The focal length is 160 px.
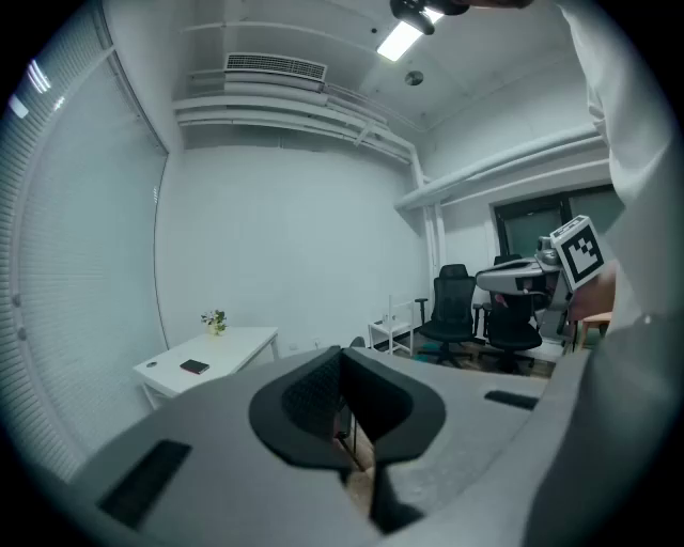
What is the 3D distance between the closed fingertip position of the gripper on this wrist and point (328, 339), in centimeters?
185.3

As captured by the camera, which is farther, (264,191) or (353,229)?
(353,229)

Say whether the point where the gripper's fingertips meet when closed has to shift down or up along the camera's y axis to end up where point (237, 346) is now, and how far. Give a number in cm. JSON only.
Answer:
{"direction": "down", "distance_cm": 41.3}

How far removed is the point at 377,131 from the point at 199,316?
2866mm

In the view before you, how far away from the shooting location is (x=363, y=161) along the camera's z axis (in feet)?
6.871

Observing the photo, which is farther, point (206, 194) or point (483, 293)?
point (483, 293)

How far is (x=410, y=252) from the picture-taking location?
7.907 ft

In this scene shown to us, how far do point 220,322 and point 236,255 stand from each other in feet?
2.187

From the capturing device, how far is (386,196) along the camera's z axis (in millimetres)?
2241

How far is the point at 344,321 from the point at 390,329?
21.69 inches

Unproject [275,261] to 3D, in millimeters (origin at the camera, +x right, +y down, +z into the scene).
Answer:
(-670, -103, 1580)

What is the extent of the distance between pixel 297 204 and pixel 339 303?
1239mm

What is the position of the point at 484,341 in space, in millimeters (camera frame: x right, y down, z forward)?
(1919, 936, 1612)

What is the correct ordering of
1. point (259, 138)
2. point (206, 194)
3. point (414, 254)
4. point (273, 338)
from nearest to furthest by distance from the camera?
1. point (273, 338)
2. point (206, 194)
3. point (259, 138)
4. point (414, 254)

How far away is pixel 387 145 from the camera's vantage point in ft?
5.998

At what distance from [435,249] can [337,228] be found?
1.448m

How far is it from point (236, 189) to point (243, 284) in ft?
3.287

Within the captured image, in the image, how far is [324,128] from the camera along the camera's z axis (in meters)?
1.479

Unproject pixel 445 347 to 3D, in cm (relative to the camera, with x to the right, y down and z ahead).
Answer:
(112.3, 82.4, 145.1)

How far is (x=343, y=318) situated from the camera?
6.188 feet

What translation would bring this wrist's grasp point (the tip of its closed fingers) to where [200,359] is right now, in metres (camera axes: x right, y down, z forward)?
(-0.773, 0.431, 0.536)

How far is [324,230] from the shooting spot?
5.948ft

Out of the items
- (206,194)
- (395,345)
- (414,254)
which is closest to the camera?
(206,194)

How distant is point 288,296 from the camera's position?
5.329ft

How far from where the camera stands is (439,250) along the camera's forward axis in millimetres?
2021

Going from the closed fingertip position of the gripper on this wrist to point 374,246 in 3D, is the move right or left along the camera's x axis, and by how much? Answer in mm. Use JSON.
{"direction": "right", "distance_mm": 448}
